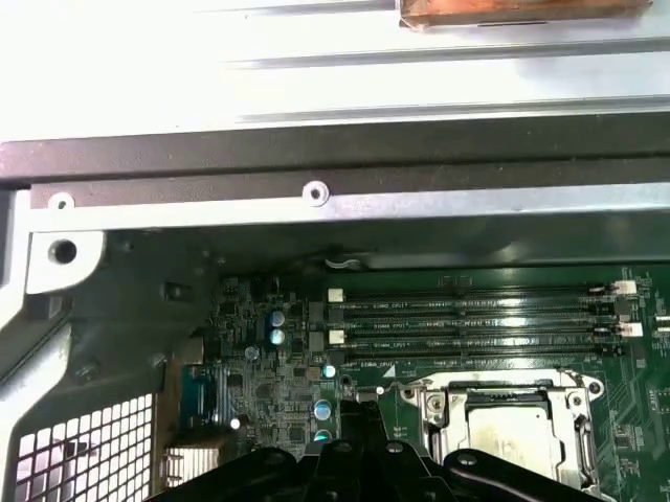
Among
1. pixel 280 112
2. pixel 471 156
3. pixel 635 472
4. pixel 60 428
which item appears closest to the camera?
pixel 471 156

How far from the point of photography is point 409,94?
0.262 m

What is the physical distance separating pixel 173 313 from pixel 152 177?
0.078m

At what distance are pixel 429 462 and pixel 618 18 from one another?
11.82 inches

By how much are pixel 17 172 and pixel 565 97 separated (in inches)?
11.20

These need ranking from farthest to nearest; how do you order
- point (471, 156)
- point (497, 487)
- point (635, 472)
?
point (635, 472)
point (497, 487)
point (471, 156)

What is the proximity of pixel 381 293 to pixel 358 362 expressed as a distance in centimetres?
3.8

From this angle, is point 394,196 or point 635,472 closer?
point 394,196

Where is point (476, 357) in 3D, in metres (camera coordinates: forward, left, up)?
(0.213, -0.073, -0.052)

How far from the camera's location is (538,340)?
213 millimetres

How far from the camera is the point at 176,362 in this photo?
0.197 meters

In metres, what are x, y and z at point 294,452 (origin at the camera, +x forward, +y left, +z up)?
(0.210, 0.021, -0.100)

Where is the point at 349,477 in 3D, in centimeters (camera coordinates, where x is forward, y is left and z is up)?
(9.4, -0.3, -5.1)

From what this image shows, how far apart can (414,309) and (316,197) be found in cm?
15.2

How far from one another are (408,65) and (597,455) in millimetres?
245

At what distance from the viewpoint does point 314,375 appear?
214mm

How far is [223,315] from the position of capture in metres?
0.224

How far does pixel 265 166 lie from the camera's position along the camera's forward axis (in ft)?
0.258

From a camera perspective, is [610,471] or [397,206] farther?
[610,471]

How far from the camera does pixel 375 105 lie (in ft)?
0.858

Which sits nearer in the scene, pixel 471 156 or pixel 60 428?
pixel 471 156

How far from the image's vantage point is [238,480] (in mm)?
97

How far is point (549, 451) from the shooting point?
0.198 m
